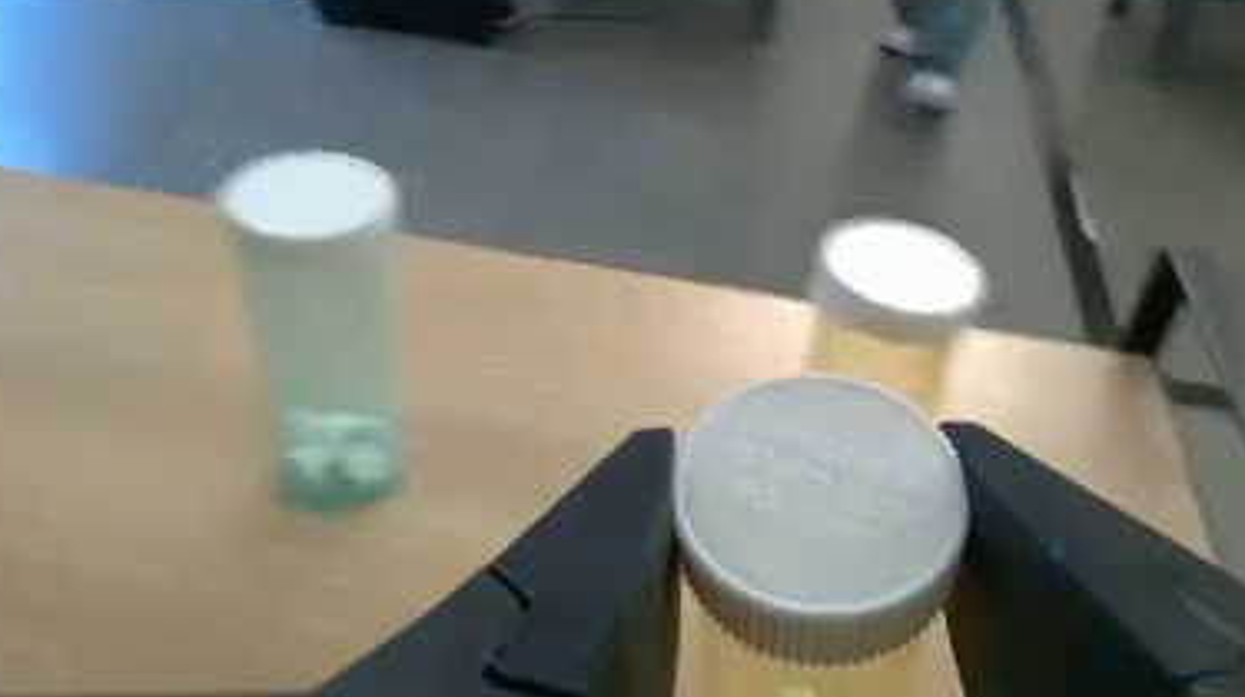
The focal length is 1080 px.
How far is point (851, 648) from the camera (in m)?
0.090
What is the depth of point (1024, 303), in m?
2.100
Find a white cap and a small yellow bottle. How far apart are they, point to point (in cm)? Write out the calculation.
White cap: at (815, 482), depth ≈ 9.5 cm
Small yellow bottle: at (898, 290), depth ≈ 16.9 cm
Offset in the image plane ≈ 2.6 cm
Depth offset = 16.9 - 9.5 = 7.4 cm
Straight-line distance = √(offset in the image plane² + depth offset²) = √(2.6² + 7.4²) = 7.8 cm
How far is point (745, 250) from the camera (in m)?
2.134
